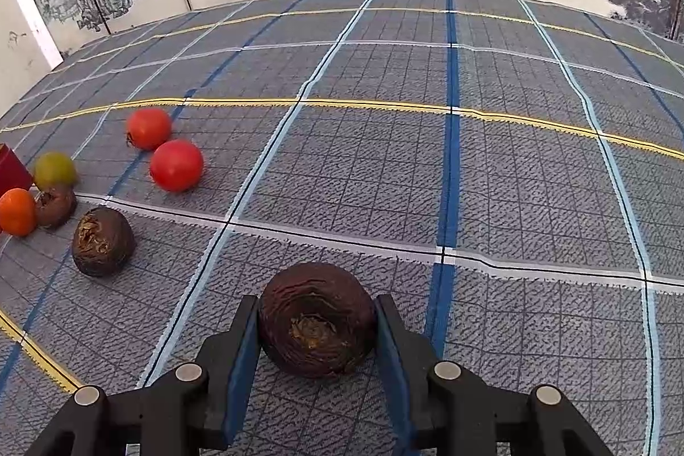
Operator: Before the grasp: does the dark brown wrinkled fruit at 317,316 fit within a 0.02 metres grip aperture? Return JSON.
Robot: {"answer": false}
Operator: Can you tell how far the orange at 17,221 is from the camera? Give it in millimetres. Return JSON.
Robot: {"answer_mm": 191}
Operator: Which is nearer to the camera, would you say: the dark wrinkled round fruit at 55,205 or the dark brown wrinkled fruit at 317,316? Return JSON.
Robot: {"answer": "dark brown wrinkled fruit"}
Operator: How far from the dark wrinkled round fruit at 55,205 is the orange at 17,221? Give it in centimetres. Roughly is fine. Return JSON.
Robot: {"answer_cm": 4}
